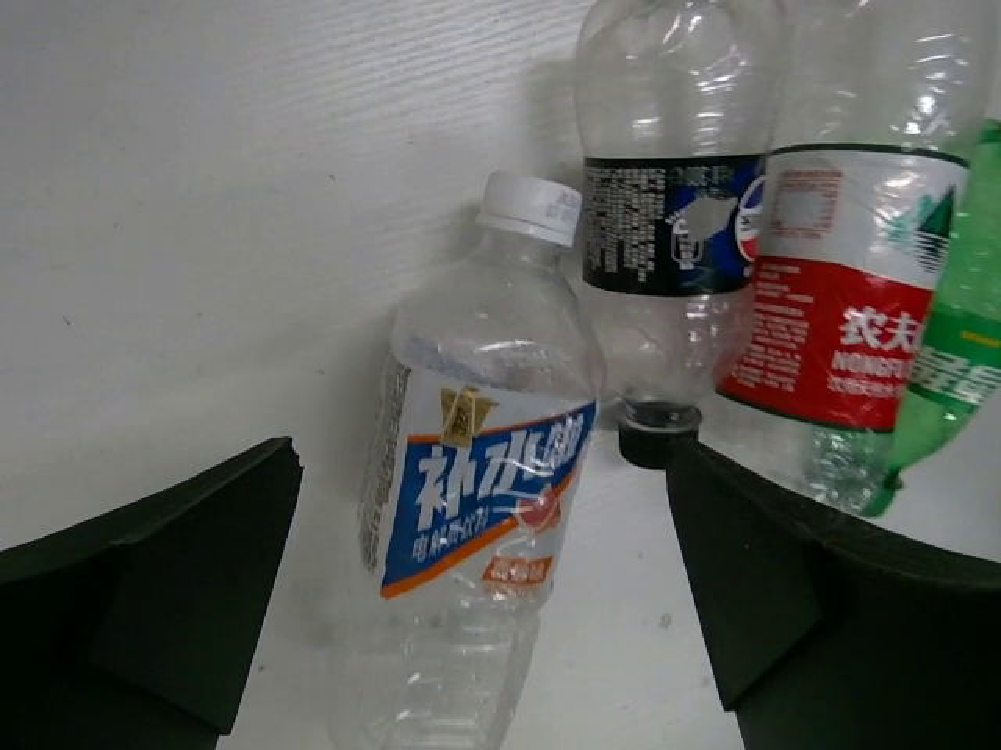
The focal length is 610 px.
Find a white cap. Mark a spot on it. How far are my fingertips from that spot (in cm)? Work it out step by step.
Where the fingertips would meet: pixel (480, 450), depth: about 14.9 cm
White cap: pixel (523, 203), depth: about 17.5 cm
Forward = object depth - fingertip depth = 17.5 - 14.9 = 2.6 cm
Right of the fingertips: about 1.1 cm
Down from the fingertips: about -6.8 cm
Straight-line distance = sqrt(forward^2 + right^2 + down^2) = sqrt(2.6^2 + 1.1^2 + (-6.8)^2) = 7.4 cm
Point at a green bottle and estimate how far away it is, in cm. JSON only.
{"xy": [957, 367], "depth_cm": 22.0}
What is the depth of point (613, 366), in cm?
21.0
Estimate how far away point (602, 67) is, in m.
0.175
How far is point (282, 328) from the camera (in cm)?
21.1
